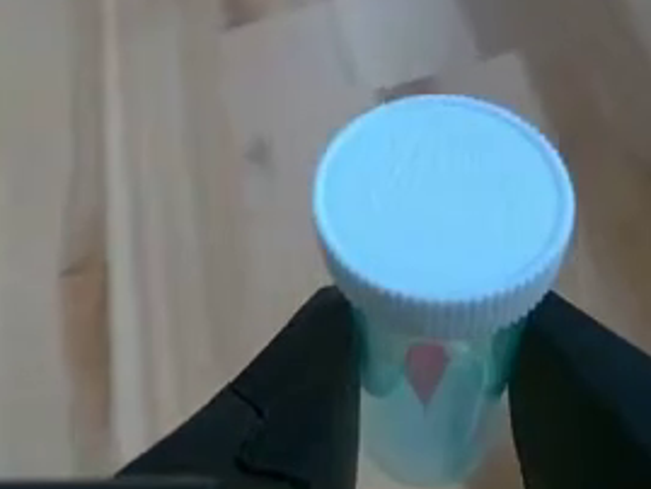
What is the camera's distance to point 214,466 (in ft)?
0.204

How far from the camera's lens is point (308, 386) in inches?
2.97

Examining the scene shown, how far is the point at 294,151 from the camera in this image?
231mm

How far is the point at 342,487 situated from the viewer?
0.086 meters

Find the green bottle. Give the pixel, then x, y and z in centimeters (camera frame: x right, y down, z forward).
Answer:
(436, 289), at (1.1, 0.4, 7.4)

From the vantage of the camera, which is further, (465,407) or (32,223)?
(32,223)

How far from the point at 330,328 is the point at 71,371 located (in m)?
0.155

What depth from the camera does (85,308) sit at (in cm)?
23.2

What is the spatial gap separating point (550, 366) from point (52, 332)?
18.2 centimetres

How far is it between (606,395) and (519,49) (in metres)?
0.168

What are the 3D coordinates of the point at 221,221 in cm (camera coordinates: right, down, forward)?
(-3.0, -0.7, 23.0)

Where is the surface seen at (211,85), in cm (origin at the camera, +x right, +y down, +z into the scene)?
(-3.6, -5.1, 24.9)

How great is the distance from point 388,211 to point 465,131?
0.042ft

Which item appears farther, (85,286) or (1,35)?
(1,35)

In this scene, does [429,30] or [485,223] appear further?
[429,30]

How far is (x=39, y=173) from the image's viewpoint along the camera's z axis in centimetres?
25.5

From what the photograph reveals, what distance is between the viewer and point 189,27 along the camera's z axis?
260mm

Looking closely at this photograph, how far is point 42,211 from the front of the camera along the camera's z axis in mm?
249
